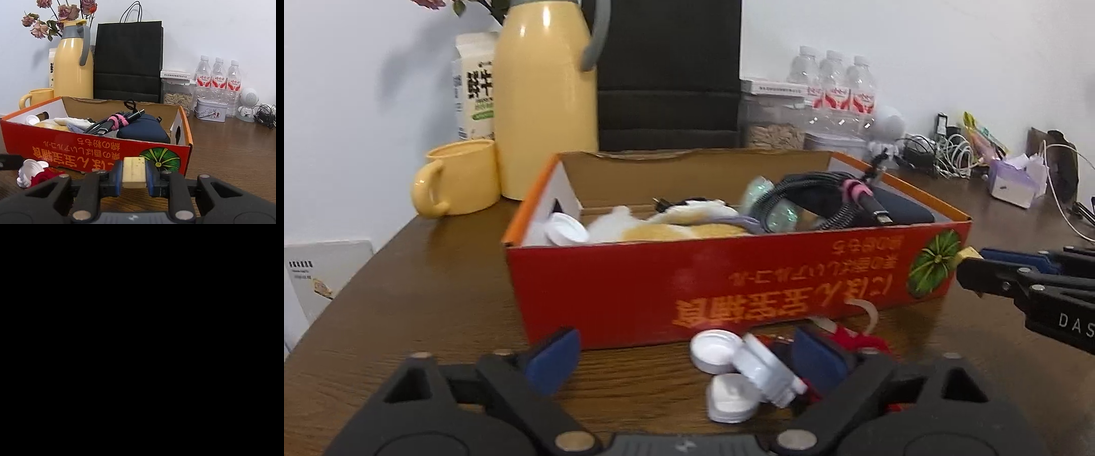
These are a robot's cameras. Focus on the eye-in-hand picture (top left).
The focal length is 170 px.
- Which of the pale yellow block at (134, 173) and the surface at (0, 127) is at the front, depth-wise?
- I'd say the pale yellow block at (134, 173).
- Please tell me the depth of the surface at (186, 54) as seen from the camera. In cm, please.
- Looks like 66.3 cm.
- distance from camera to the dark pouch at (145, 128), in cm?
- I'd say 24.2 cm.
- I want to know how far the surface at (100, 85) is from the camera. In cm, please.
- Maybe 65.4 cm.
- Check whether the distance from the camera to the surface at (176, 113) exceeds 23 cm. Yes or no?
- Yes.
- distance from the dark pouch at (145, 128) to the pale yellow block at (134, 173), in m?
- It comes to 0.133 m.
